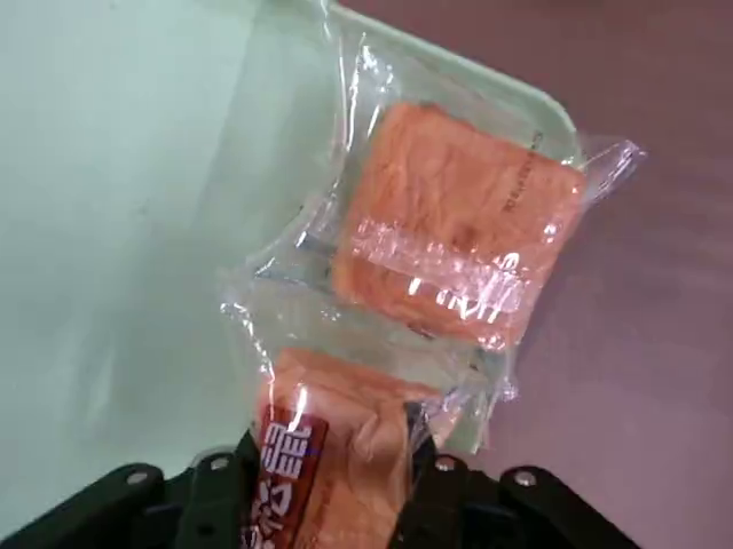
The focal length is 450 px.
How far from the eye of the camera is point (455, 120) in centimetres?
15.5

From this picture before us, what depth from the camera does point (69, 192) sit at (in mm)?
168

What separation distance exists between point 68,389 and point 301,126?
14.5 cm

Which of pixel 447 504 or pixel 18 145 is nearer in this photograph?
pixel 447 504

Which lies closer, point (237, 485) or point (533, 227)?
point (237, 485)

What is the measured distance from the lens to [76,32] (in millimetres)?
160

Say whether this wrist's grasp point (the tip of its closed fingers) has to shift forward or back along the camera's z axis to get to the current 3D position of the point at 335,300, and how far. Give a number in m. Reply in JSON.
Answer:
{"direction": "forward", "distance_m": 0.030}

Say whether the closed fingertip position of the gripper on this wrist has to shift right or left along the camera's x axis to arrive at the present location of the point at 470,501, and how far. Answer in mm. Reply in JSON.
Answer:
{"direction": "right", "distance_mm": 31}

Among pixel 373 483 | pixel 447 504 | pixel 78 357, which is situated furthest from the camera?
pixel 78 357

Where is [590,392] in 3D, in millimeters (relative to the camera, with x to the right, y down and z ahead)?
(107, 54, 213)

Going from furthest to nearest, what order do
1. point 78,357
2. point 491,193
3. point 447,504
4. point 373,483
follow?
point 78,357 > point 491,193 > point 373,483 > point 447,504

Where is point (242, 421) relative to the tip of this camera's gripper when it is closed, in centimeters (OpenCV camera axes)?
(-4.7, 1.1, 3.7)

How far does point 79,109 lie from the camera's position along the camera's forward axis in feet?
0.538

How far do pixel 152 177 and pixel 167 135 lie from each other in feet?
0.057

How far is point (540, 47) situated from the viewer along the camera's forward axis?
18.3 centimetres

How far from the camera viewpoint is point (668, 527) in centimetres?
23.2

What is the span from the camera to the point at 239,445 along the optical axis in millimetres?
121

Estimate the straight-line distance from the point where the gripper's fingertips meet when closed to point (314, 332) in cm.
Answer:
4.7

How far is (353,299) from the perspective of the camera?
15.8cm

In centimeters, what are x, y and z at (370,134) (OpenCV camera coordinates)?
(0.1, -5.9, 17.8)

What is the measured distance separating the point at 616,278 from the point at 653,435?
8.6 centimetres

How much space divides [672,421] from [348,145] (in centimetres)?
20.8

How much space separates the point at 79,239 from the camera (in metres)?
0.172

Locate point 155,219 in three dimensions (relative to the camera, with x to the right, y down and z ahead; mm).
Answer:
(-84, -24, 174)

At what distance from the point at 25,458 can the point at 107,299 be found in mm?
79

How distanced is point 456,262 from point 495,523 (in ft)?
0.282
